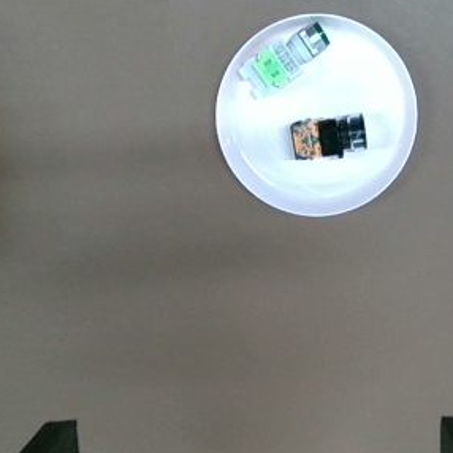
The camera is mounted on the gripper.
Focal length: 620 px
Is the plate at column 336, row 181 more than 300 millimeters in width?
No.
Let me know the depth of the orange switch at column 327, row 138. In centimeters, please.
The orange switch at column 327, row 138 sits about 55.6 centimeters away.
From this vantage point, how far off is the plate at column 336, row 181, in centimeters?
It's about 58.9 centimeters away.
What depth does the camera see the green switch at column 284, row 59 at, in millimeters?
540 millimeters from the camera.
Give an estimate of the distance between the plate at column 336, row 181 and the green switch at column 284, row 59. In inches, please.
About 5.0 inches.
